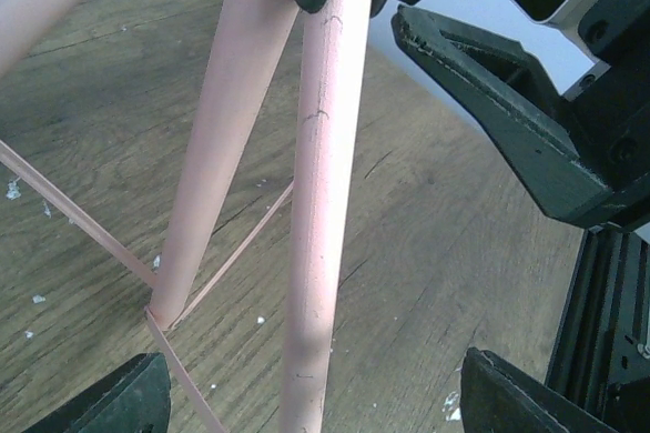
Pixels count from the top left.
**Question:** how far is the pink music stand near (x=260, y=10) away from the gripper tips
Use cm. A rough figure will do.
**Answer:** around 10 centimeters

**Question:** Figure out the distance from the fingertips to the leg near (x=336, y=32). Use cm. A rough figure will do.
**Answer:** around 8 centimeters

